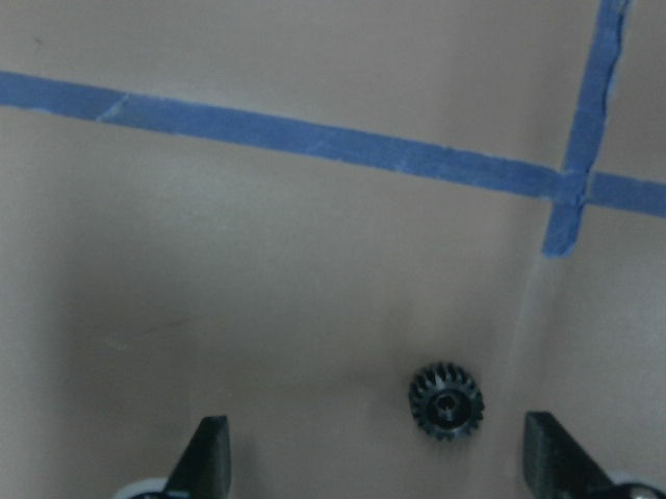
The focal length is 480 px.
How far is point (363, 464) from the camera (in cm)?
16.0
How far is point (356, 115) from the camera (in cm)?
14.4
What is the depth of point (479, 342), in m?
0.154
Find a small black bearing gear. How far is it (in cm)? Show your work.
Location: (444, 395)
Edge pixels: (434, 364), (457, 438)
Apparent span = √((457 − 434)² + (438 − 364)²) = 77 px
True span ≈ 2.3 cm
Depth = focal length × true span / apparent span = 480 × 2.3 / 77 = 14.3 cm
